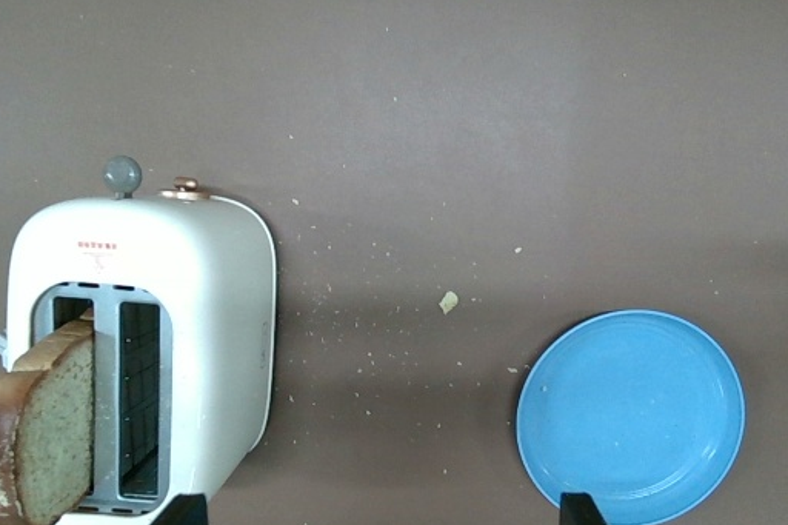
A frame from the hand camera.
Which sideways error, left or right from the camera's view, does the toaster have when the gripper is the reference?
left
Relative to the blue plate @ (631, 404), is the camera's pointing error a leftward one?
yes
